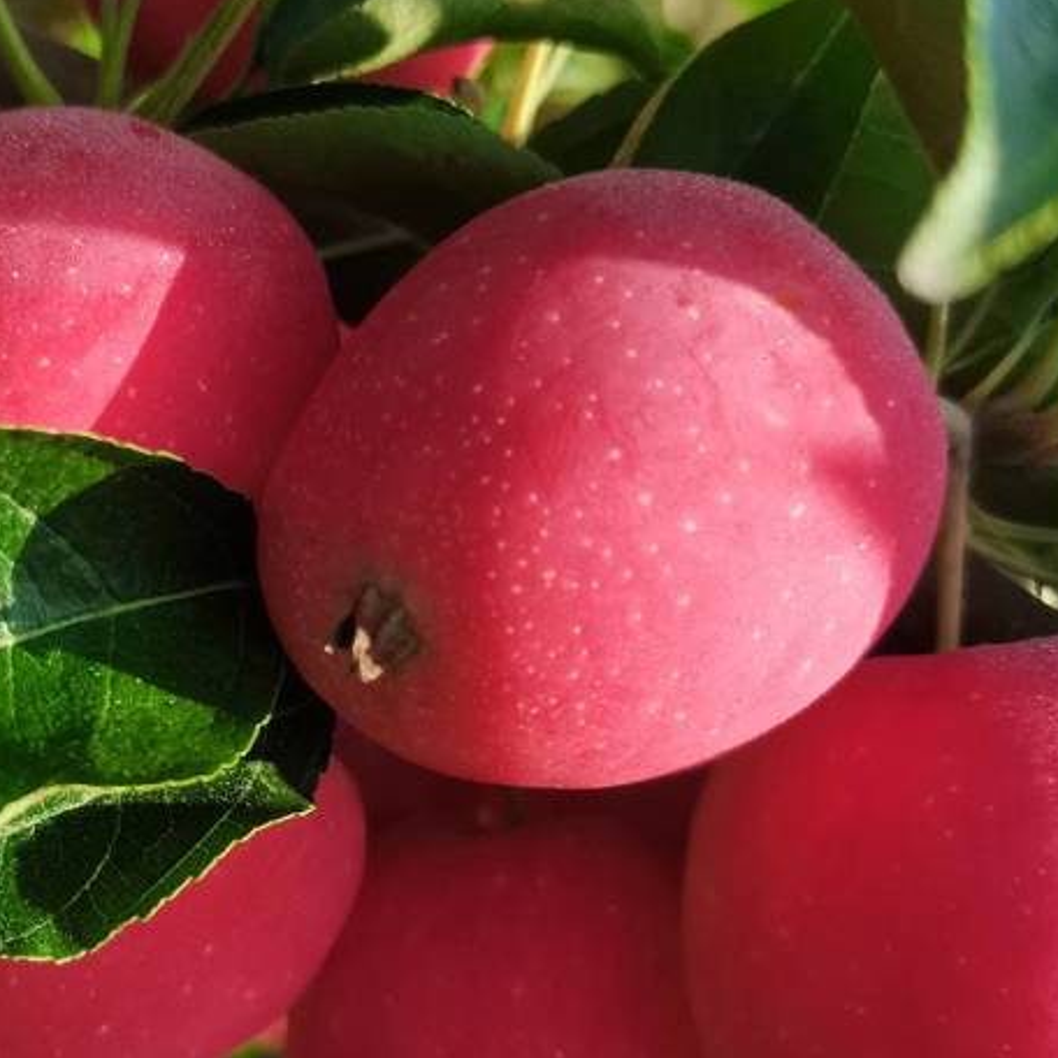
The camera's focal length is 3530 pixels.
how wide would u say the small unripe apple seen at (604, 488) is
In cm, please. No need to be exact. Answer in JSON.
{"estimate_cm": 4}
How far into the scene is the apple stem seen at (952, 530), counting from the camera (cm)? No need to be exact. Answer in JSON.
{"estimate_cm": 23}
